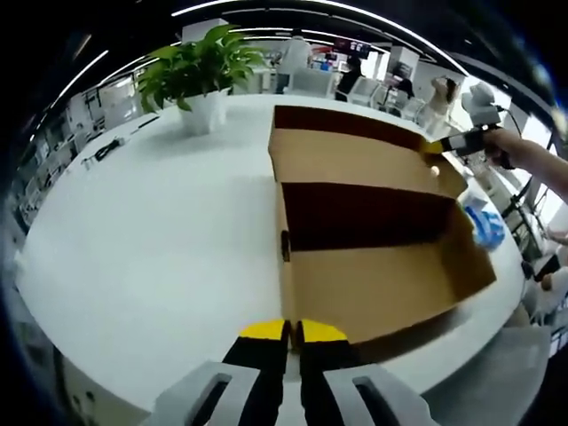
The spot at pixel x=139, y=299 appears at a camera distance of 0.175m.
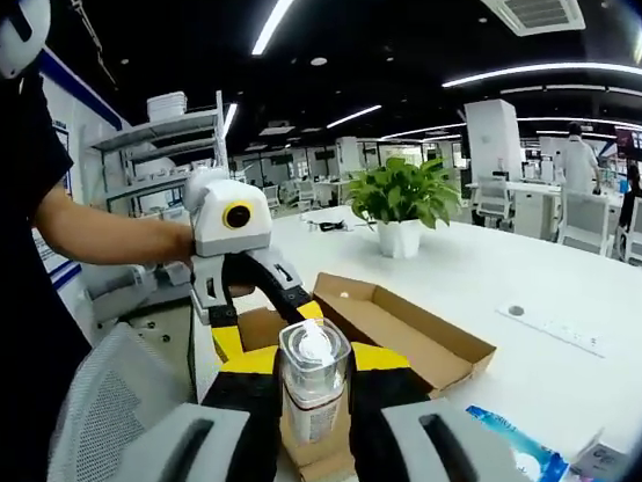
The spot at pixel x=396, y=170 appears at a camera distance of 0.695m.
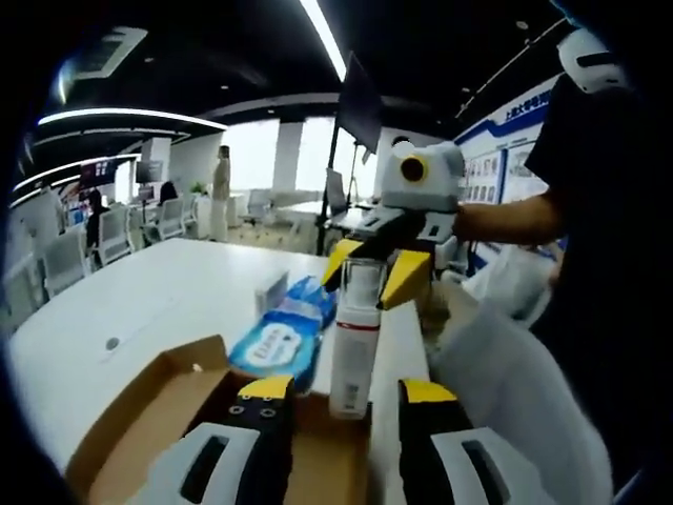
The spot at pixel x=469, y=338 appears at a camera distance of 0.320m.
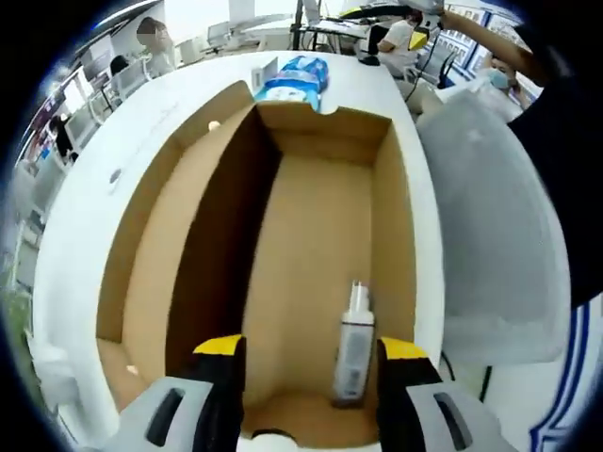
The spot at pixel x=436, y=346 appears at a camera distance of 0.183m.
